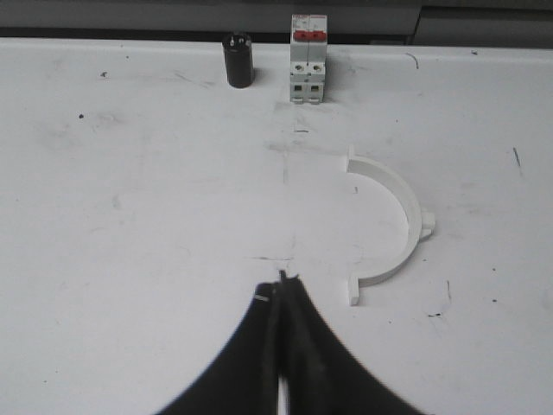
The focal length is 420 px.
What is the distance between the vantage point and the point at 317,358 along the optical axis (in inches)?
3.00

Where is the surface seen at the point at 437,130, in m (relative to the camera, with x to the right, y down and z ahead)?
(0.167, -0.069, 0.435)

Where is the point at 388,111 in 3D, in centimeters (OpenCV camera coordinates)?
(12.1, -9.0, 45.0)

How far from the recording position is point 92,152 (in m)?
0.429

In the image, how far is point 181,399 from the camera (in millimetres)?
66

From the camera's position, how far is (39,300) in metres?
0.350

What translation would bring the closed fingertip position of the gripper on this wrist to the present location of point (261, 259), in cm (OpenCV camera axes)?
(-1.4, 2.2, 24.9)

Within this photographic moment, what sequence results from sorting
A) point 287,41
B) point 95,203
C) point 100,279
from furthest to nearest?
1. point 287,41
2. point 95,203
3. point 100,279

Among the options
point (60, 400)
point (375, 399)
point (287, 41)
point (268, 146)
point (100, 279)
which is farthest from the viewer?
point (287, 41)

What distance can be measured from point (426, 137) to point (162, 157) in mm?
265

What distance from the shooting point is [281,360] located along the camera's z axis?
0.090 metres

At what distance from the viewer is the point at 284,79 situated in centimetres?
47.9

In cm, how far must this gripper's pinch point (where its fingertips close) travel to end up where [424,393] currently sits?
24.6

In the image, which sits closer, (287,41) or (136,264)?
(136,264)

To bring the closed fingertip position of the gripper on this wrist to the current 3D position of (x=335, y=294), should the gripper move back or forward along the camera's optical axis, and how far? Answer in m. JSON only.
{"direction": "forward", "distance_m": 0.233}

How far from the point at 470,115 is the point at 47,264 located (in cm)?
42.9

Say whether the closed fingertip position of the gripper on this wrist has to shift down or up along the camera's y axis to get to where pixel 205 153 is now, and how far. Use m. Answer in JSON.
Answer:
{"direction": "up", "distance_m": 0.076}

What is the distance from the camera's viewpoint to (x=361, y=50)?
50.1 centimetres

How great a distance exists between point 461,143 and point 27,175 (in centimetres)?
42.7

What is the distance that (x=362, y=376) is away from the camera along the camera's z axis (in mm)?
71

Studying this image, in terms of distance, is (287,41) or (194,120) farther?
(287,41)

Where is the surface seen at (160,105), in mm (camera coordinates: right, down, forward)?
(-123, -100, 462)

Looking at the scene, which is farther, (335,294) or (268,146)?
(268,146)

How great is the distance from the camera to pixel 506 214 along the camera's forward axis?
1.258 feet

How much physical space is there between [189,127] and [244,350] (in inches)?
15.27

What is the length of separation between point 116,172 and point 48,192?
0.063 m

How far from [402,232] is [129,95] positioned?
0.321 metres
